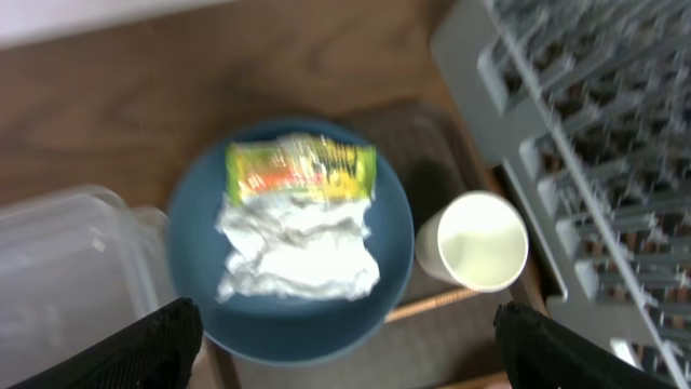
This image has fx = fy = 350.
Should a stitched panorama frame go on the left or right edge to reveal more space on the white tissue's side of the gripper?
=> Left
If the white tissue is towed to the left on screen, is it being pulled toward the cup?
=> No
